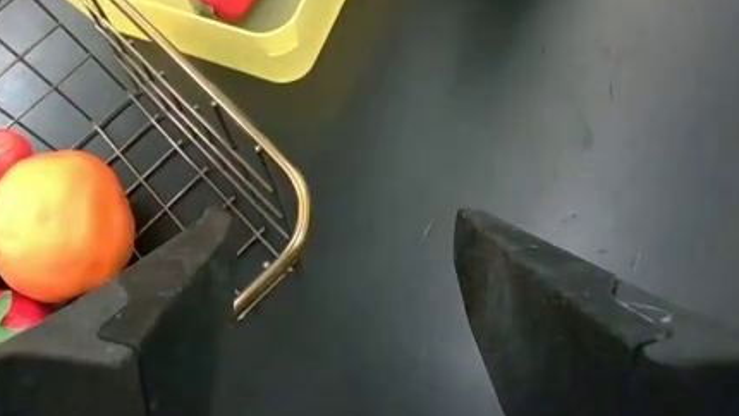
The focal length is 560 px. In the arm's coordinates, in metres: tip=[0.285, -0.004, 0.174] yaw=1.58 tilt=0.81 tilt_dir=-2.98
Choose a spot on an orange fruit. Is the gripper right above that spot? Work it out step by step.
Orange fruit: pixel (61, 229)
Going straight down, the gripper lands at: (380, 332)
Offset right in the image ≈ -0.143 m
Offset up in the image ≈ 0.041 m
Image right, in the arm's axes = (cos(yaw), sin(yaw)) = (cos(1.58), sin(1.58)) = (-0.009, 1.000)
Image up, in the arm's axes = (-sin(yaw), cos(yaw)) = (-1.000, -0.009)
Move = offset right × image right + offset up × image up = -0.143 × (-0.009, 1.000) + 0.041 × (-1.000, -0.009) = (-0.040, -0.143) m
Goal = tip + move = (0.285, -0.004) + (-0.040, -0.143) = (0.245, -0.147) m
Distance to move = √((-0.040)² + (-0.143)²) = 0.148 m
Lined up (within 0.02 m)? 0.148 ≥ 0.02, so no
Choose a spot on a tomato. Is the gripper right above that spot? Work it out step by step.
Tomato: pixel (0, 146)
Going straight down, the gripper lands at: (380, 332)
Offset right in the image ≈ -0.194 m
Offset up in the image ≈ 0.093 m
Image right, in the arm's axes = (cos(yaw), sin(yaw)) = (cos(1.58), sin(1.58)) = (-0.009, 1.000)
Image up, in the arm's axes = (-sin(yaw), cos(yaw)) = (-1.000, -0.009)
Move = offset right × image right + offset up × image up = -0.194 × (-0.009, 1.000) + 0.093 × (-1.000, -0.009) = (-0.091, -0.195) m
Goal = tip + move = (0.285, -0.004) + (-0.091, -0.195) = (0.194, -0.199) m
Distance to move = √((-0.091)² + (-0.195)²) = 0.215 m
Lined up (within 0.02 m)? 0.215 ≥ 0.02, so no
